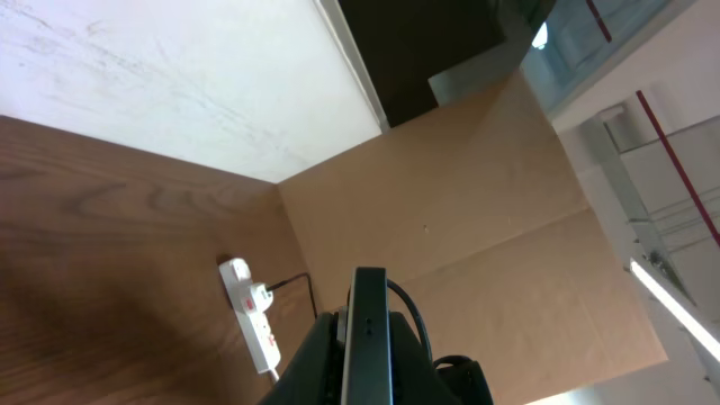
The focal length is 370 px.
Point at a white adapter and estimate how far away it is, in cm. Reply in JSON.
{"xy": [251, 298], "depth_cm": 62.9}
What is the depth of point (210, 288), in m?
0.61
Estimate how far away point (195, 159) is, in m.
0.71
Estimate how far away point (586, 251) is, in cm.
90.7
